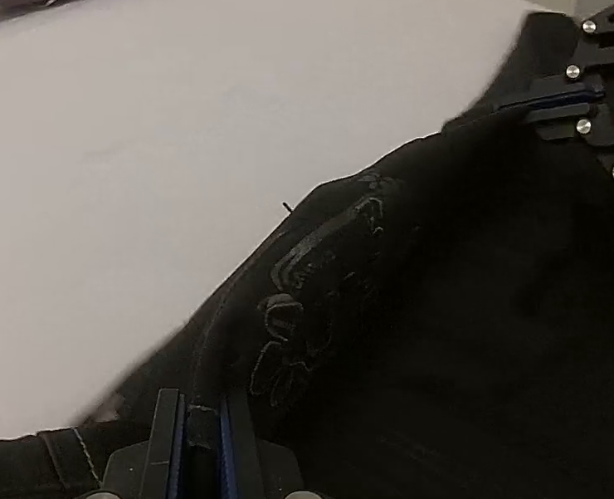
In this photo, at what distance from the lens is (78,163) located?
399 millimetres

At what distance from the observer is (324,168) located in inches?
15.23

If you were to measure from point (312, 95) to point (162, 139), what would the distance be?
14.3 cm

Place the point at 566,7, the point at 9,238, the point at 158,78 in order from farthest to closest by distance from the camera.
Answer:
1. the point at 566,7
2. the point at 158,78
3. the point at 9,238

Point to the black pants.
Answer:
(507, 362)

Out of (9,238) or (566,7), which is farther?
(566,7)

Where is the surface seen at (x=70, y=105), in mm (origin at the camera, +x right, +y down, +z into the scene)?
(-234, -152, 470)

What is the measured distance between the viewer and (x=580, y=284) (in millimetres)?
272

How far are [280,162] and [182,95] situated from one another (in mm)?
145

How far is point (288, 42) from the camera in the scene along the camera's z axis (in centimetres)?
54.0

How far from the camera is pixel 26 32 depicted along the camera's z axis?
642mm

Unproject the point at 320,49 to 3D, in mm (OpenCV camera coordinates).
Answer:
(21, -214, 526)

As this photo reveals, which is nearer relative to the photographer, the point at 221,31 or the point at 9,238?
the point at 9,238

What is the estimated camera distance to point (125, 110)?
454 millimetres

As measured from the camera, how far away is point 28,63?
55.7 cm

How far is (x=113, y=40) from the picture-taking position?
0.577 meters

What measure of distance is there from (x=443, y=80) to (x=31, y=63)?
48.8 cm

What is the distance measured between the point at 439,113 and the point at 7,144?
1.326ft
